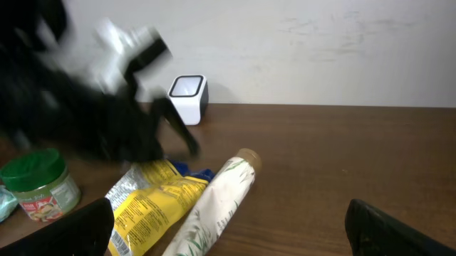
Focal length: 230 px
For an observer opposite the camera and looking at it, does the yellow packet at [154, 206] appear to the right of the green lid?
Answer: No.
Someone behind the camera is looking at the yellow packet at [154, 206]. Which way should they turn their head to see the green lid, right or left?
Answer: Left.
